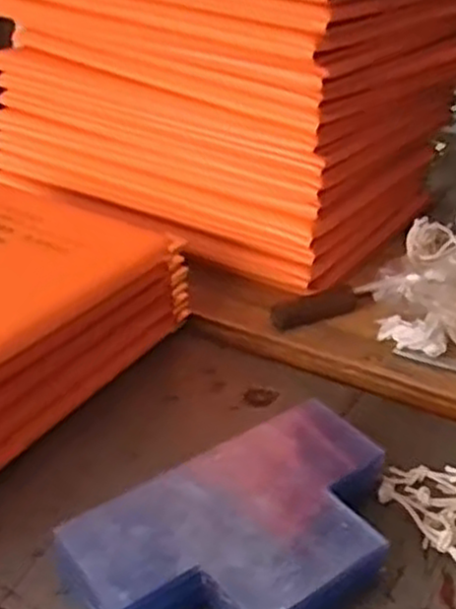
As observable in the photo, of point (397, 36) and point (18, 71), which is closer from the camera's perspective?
point (397, 36)

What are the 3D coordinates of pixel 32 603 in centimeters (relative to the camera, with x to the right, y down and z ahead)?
(-9.7, 14.8, 38.0)

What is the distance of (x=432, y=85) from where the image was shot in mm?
624

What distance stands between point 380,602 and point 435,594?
0.096ft

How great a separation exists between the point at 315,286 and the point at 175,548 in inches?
10.61

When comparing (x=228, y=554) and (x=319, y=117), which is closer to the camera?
(x=228, y=554)

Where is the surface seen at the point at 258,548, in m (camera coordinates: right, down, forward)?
(0.015, 0.119, 0.367)

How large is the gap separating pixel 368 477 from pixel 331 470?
0.024 meters

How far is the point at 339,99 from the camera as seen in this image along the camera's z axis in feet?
1.719

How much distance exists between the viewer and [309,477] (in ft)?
1.343

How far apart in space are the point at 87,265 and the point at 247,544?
0.262 metres

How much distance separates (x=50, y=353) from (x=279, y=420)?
0.142 metres

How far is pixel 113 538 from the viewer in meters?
0.367

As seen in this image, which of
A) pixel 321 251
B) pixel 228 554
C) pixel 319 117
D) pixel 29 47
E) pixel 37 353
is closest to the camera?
pixel 228 554

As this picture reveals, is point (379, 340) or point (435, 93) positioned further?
point (435, 93)

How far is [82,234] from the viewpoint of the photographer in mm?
559

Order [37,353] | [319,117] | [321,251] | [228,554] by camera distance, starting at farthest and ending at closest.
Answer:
1. [321,251]
2. [319,117]
3. [37,353]
4. [228,554]

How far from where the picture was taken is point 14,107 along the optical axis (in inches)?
29.27

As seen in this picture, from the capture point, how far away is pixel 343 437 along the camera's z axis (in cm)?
43.4

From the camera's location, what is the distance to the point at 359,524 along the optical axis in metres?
0.380

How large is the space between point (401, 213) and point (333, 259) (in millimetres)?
121

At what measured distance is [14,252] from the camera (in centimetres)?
53.0

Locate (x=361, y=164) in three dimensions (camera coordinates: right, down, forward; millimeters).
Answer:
(103, -107, 589)
